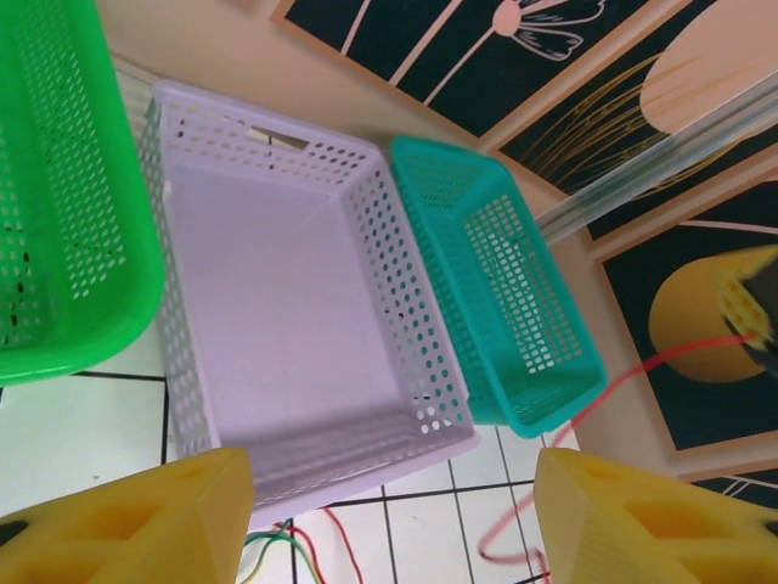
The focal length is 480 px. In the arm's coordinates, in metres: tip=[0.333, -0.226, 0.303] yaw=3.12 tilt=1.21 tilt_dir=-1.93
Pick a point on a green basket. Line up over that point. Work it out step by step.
Green basket: at (82, 273)
Spot straight below the gripper: (48, 577)
Gap right in the image ≈ -0.052 m (measured in the arm's xy plane; from this camera angle, the point appears right of the landing spot)
Gap up in the image ≈ 0.170 m
Image right, in the arm's axes = (cos(yaw), sin(yaw)) = (cos(3.12), sin(3.12)) = (-1.000, 0.022)
Image up, in the arm's axes = (-sin(yaw), cos(yaw)) = (-0.022, -1.000)
Move = gap right × image right + gap up × image up = -0.052 × (-1.000, 0.022) + 0.170 × (-0.022, -1.000) = (0.048, -0.171) m
Goal = tip + move = (0.333, -0.226) + (0.048, -0.171) = (0.381, -0.397) m
Length of the move = √(0.048² + (-0.171)²) = 0.178 m
Already lined up (within 0.02 m)? 0.178 ≥ 0.02, so no
